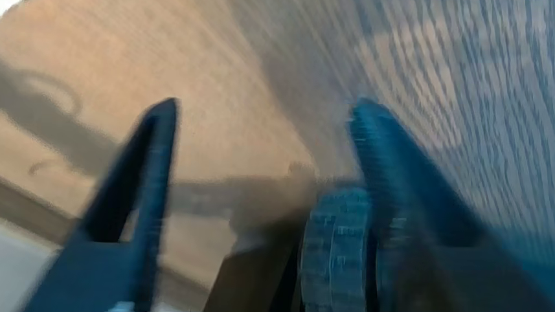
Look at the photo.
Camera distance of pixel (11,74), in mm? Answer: The camera is 377 millimeters from pixel (11,74).
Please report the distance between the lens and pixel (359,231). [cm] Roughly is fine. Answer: 33 centimeters from the camera.
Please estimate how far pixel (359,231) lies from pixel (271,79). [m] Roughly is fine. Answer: My estimate is 0.14 meters.
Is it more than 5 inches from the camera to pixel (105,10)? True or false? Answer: True.
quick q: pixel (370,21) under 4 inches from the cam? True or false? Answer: False.
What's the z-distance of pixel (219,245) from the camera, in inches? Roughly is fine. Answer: Roughly 27 inches.
